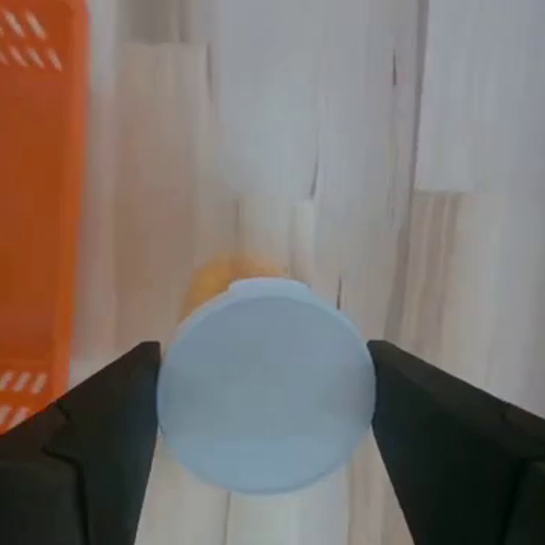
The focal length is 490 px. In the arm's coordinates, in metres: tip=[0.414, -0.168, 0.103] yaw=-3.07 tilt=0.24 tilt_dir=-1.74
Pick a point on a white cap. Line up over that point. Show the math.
White cap: at (267, 380)
Spot straight below the gripper: (262, 358)
Offset right in the picture ≈ 0.000 m
Offset up in the picture ≈ -0.001 m
Picture right, in the arm's axes = (cos(yaw), sin(yaw)) = (cos(-3.07), sin(-3.07)) = (-0.997, -0.072)
Picture up, in the arm's axes = (-sin(yaw), cos(yaw)) = (0.072, -0.997)
Move = offset right × picture right + offset up × picture up = 0.000 × (-0.997, -0.072) + (-0.001) × (0.072, -0.997) = (0.000, 0.001) m
Goal = tip + move = (0.414, -0.168) + (0.000, 0.001) = (0.414, -0.167) m
Distance to move = √(0.000² + 0.001²) = 0.001 m
Already lined up (within 0.02 m)? 0.001 < 0.02, so yes
